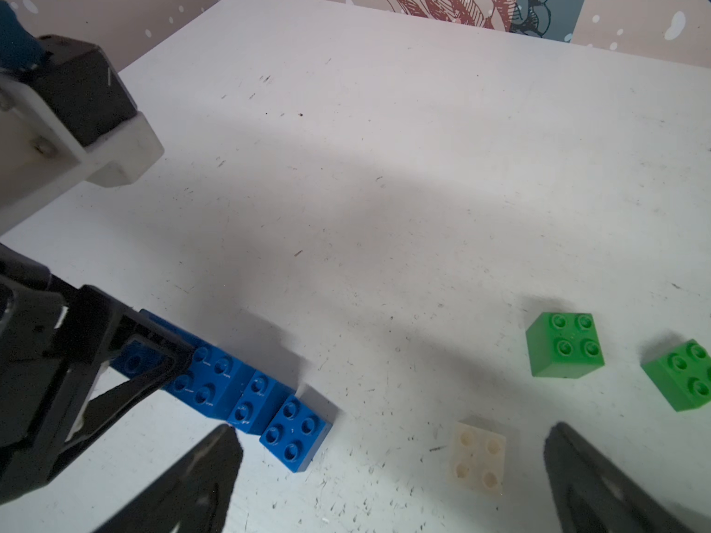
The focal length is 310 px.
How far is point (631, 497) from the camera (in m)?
0.07
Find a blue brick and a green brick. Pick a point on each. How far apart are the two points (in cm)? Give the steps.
Blue brick: pixel (294, 435), depth ≈ 19.8 cm
Green brick: pixel (563, 337), depth ≈ 19.9 cm
Difference across the image ≈ 18.1 cm
Depth difference = 19.9 − 19.8 = 0.1 cm
Total distance = √(difference across the image² + depth difference²) = √(18.1² + 0.1²) = 18.1 cm
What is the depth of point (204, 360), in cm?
18.7
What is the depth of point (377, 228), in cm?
29.8
